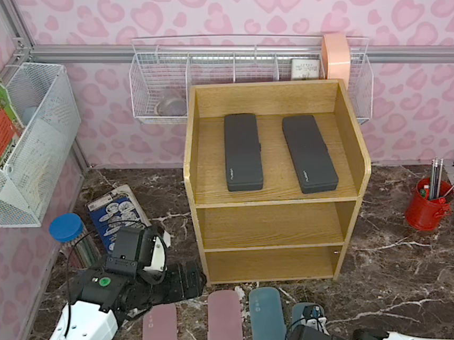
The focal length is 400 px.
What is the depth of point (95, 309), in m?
0.519
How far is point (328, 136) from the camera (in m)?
0.843
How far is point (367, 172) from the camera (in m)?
0.686
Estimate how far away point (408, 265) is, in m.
1.009
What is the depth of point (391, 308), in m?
0.933
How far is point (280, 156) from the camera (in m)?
0.806
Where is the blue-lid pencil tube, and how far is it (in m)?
(79, 249), 0.875 m
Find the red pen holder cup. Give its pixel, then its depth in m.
(428, 205), 1.027 m
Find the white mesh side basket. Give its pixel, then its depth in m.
(18, 192), 0.736 m
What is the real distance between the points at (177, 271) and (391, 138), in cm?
81.4
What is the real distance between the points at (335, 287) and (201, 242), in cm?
36.5
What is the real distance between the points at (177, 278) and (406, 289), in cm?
58.0
